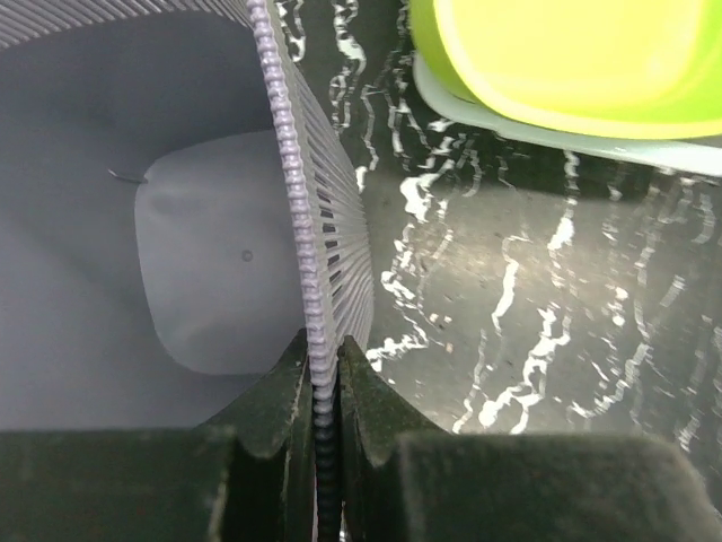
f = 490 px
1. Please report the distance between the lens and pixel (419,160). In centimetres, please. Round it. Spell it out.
forty-two centimetres
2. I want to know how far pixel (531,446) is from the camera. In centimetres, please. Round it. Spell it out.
three centimetres
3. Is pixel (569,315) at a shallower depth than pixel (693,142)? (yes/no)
no
